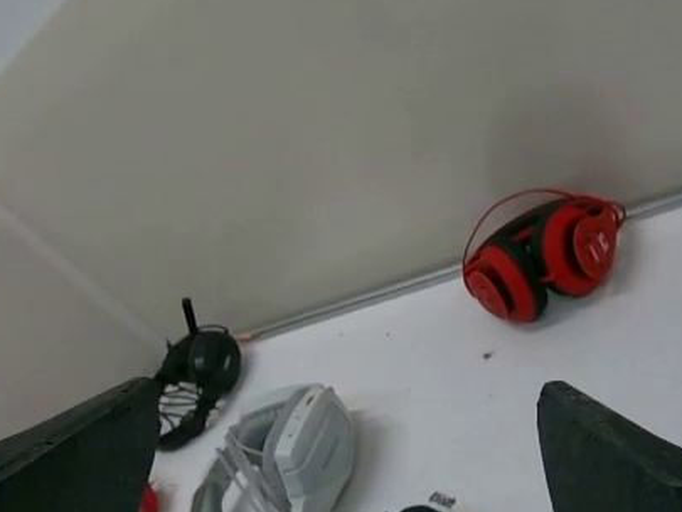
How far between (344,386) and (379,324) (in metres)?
0.099

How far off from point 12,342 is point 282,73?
0.583 m

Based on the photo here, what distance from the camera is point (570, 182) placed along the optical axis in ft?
2.444

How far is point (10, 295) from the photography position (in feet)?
3.311

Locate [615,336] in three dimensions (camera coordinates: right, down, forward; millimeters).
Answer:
(253, 74, 594)

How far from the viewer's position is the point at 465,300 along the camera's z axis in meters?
0.766

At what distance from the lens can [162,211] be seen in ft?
3.133

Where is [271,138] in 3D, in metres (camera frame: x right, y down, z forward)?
(-0.083, -0.140, 0.817)

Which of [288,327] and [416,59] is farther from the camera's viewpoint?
[288,327]

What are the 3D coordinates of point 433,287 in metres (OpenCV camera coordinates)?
(0.116, 0.040, 0.826)

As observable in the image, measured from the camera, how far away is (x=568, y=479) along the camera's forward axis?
122 millimetres

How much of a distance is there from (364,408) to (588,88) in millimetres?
411

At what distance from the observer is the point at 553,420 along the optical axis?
13.5cm

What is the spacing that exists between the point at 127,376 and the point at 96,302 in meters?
0.134

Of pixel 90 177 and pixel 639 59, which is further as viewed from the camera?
pixel 90 177

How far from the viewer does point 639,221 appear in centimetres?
69.1

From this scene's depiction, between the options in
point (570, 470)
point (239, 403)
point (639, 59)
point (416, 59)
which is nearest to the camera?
point (570, 470)

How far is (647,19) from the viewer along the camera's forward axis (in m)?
0.610

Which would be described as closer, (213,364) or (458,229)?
(458,229)

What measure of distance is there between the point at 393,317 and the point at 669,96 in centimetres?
39.3

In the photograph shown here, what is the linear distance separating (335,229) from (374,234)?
0.053m

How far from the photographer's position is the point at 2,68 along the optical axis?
87.1 cm

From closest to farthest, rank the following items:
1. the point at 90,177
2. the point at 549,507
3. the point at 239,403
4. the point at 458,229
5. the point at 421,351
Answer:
the point at 549,507, the point at 421,351, the point at 458,229, the point at 239,403, the point at 90,177
